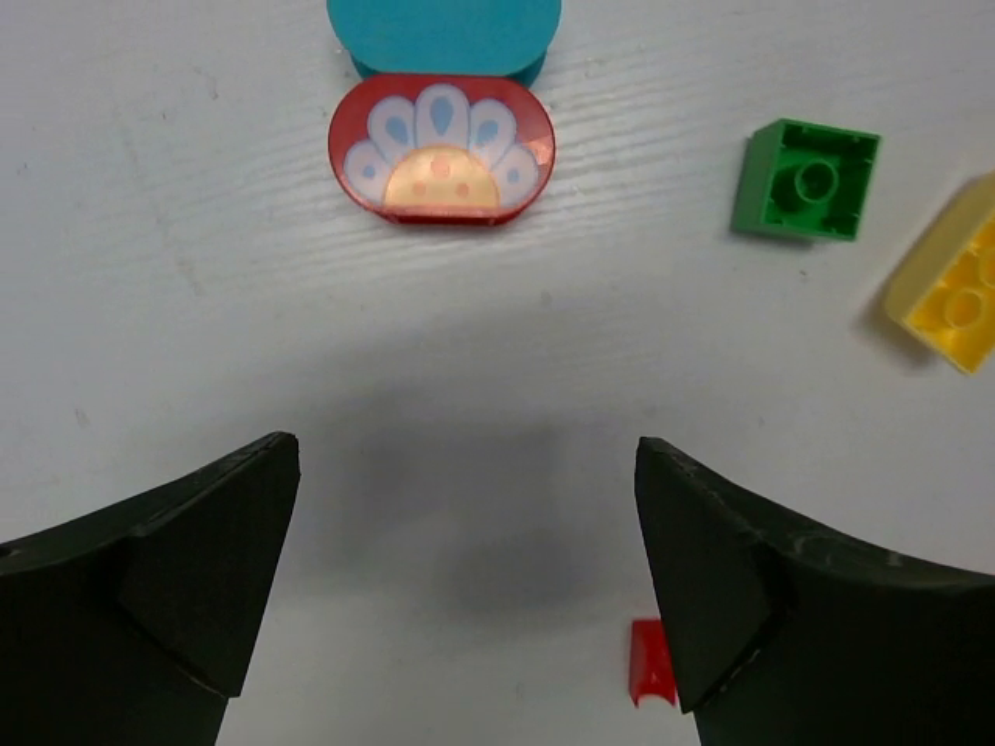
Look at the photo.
Input: How far is the green brick beyond where the jaws currently end, along the gripper axis? (in meters) Roughly is fine. Answer in JSON.
Output: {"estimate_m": 0.09}
Input: Please say if the green brick is on the left or right of the tool. Answer in JSON.
Output: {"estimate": "right"}
